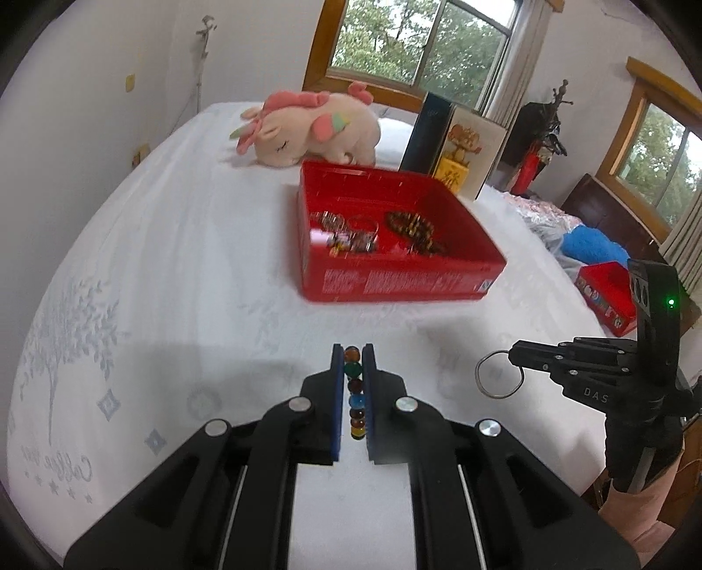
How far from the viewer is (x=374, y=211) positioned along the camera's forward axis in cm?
43.7

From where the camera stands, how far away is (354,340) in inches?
10.27

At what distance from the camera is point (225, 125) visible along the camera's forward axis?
65.1 centimetres

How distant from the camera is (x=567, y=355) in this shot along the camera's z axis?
170 millimetres

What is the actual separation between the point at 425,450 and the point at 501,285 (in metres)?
0.388

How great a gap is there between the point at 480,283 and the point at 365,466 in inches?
9.85

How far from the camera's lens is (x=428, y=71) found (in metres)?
1.529

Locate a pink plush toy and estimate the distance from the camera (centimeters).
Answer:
(307,125), 42.1 centimeters

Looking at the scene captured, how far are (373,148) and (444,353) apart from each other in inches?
18.26

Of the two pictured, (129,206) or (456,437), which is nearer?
(456,437)

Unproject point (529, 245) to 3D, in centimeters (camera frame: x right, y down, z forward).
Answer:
(40.5, -9.8, 51.4)

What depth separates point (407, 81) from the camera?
5.242ft

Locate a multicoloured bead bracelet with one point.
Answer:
(353, 395)

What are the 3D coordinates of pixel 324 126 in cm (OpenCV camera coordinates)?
(-5.1, -29.3, 42.3)

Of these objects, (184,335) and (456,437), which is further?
(184,335)

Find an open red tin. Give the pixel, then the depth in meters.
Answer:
(395, 292), 0.293 meters

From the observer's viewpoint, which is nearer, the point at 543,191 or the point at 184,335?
the point at 184,335

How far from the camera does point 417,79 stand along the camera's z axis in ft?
5.190

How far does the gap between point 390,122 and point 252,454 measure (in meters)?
1.296

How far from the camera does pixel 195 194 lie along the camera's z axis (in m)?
0.376
